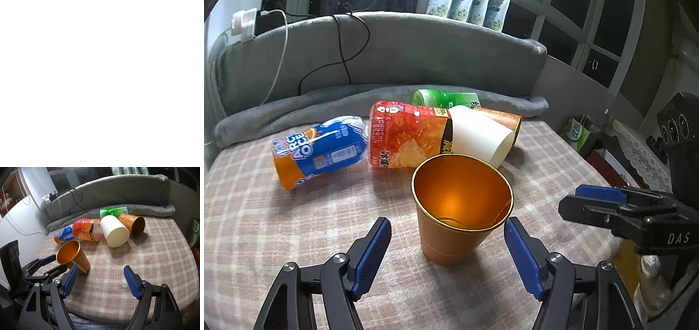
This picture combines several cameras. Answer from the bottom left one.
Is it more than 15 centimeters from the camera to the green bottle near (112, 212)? Yes.
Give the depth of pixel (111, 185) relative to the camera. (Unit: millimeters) Pixel (111, 185) sits about 275 millimeters away.
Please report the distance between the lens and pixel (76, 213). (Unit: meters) Depth: 0.43 meters.
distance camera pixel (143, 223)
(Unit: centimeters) Around 23 centimeters.
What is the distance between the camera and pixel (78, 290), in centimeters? It's about 19 centimeters away.
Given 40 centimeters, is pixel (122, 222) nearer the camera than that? Yes.
